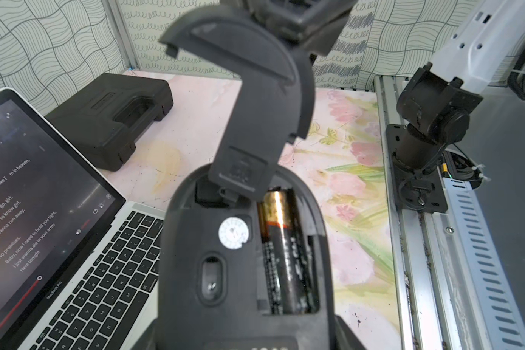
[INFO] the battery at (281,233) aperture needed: 0.6 in
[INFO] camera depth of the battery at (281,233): 3.4 in
